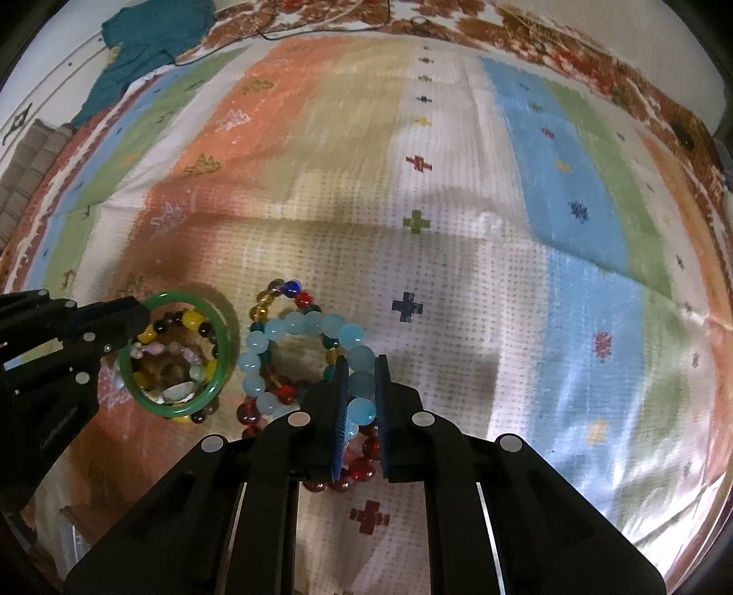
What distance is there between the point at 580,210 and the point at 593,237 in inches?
1.08

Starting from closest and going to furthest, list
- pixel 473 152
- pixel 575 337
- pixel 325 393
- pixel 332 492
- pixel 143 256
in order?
pixel 325 393, pixel 332 492, pixel 575 337, pixel 143 256, pixel 473 152

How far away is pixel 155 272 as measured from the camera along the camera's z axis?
163 mm

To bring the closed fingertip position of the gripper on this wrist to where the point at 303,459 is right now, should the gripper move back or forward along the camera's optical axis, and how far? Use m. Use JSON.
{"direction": "back", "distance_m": 0.065}

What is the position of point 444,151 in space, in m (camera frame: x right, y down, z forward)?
(0.062, -0.116, 0.194)

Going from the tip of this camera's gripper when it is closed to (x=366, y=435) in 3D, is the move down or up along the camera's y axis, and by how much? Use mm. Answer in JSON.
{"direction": "down", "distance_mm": 31}

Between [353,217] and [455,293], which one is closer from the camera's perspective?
[455,293]

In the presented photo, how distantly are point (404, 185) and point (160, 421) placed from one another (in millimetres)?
223

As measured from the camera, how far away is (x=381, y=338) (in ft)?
0.48

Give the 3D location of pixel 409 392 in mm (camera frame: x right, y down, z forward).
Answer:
(15, 33, 94)

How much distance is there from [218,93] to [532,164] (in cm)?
36.7

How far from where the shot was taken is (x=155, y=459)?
11.9 cm

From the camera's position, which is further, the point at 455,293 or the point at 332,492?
the point at 455,293

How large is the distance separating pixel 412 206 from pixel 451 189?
0.111 ft

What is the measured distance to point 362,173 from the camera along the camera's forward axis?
185 millimetres

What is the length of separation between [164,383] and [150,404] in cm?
3.1

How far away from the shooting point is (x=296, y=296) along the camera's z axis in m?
0.15

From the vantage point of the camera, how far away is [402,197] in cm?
17.5

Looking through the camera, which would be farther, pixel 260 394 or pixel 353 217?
pixel 353 217

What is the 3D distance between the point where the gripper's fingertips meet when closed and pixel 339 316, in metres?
0.03

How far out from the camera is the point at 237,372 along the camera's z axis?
0.14 m

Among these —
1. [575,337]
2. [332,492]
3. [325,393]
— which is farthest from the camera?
[575,337]

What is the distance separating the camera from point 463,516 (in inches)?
1.66

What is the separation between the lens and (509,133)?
0.21 metres

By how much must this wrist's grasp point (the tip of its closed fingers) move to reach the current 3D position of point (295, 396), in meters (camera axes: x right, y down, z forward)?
(-0.036, 0.012, 0.003)

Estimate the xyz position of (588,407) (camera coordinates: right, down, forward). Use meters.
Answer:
(0.140, 0.068, 0.126)

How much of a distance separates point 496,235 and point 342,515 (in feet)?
0.60
